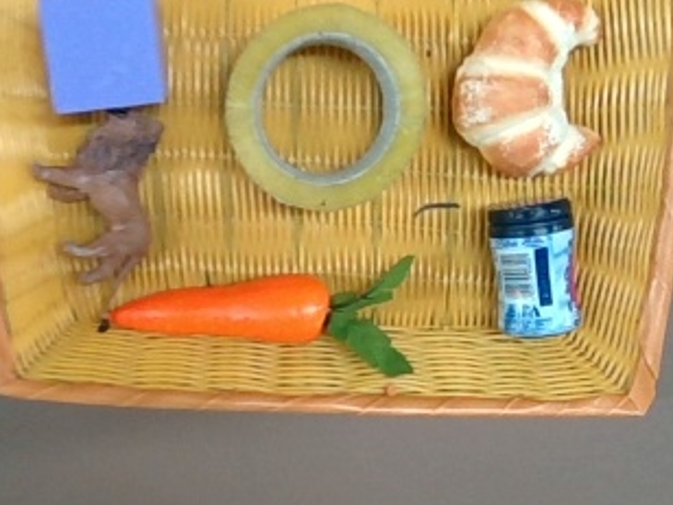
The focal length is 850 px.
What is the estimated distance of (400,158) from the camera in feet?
1.634

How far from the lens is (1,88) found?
47.4 centimetres

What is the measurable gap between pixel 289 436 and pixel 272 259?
0.119 m

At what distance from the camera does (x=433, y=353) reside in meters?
0.537

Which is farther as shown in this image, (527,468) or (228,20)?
(527,468)

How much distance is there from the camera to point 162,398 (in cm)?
48.5

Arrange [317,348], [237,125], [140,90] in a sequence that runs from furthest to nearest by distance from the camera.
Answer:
[317,348] > [237,125] > [140,90]

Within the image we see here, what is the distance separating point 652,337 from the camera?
1.668ft

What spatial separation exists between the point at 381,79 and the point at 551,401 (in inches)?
8.38

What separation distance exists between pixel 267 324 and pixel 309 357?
3.4cm

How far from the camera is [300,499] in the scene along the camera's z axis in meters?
0.562

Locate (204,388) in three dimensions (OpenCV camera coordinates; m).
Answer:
(-0.079, 0.080, 0.492)

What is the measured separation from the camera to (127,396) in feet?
1.583

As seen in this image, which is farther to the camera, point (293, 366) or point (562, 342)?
point (562, 342)

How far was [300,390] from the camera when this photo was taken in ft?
1.641

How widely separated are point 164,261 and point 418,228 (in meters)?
0.162

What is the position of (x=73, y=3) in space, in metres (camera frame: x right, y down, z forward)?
(-0.138, -0.129, 0.446)

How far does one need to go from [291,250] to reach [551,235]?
156mm

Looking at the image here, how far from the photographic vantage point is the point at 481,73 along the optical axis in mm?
495

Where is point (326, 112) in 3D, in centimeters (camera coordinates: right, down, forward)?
(-0.8, -8.4, 53.3)

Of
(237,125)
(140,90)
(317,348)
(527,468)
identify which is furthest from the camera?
(527,468)

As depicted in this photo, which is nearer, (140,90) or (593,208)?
(140,90)

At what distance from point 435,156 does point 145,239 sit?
7.33 inches
